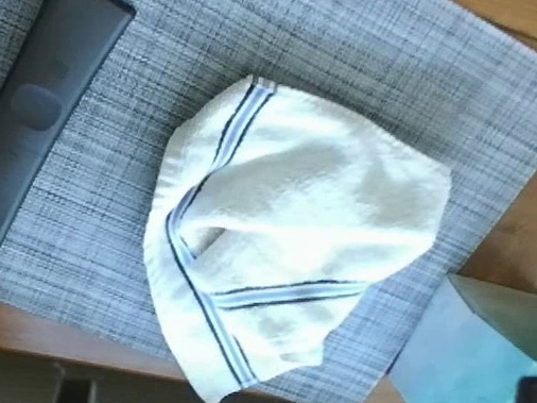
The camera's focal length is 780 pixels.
- To move the dark grey remote-like bar toward the frame edge it is already nearest, should the wrist yaw right or left?
= right
- If the image were mistakenly rotated 180 degrees, which side of centre would the dark grey remote-like bar land on, right or left?
= right
